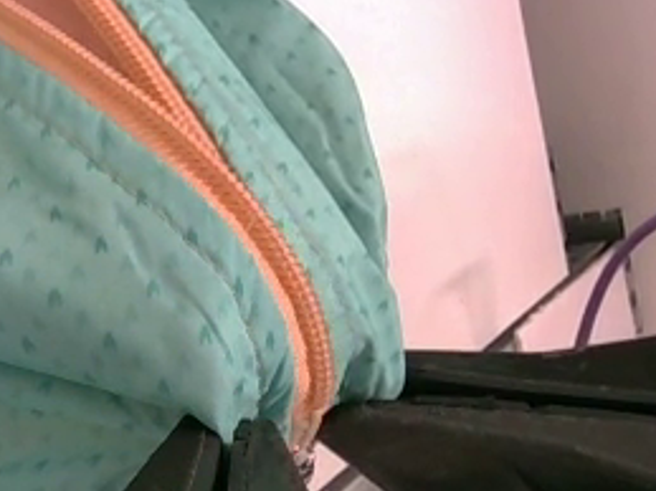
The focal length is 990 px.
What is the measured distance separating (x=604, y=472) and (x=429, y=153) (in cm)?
37.0

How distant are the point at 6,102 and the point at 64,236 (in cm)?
2.9

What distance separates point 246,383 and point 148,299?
2.0 centimetres

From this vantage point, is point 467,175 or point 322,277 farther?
point 467,175

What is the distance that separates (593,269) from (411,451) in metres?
0.559

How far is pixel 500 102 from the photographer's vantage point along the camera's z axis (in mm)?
619

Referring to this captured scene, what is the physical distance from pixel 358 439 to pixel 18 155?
80 mm

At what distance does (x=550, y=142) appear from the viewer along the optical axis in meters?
0.781

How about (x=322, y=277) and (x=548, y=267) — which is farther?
(x=548, y=267)

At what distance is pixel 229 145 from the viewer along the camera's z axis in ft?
0.558

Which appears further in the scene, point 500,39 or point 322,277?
point 500,39

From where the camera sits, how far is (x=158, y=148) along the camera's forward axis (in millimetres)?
165

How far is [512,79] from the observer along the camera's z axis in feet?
2.099

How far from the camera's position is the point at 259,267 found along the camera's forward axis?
0.163 meters

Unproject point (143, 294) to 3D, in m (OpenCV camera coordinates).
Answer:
(-0.029, 0.008, 0.155)

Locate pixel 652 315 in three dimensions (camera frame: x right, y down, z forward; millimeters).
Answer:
(251, 55, 781)

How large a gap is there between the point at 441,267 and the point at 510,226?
97mm

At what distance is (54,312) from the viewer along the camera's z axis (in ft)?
0.510

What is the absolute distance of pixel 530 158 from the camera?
65.3cm

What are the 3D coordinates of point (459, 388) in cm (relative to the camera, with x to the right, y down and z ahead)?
(2.5, 2.8, 19.1)

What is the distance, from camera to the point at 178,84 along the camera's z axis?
0.172m
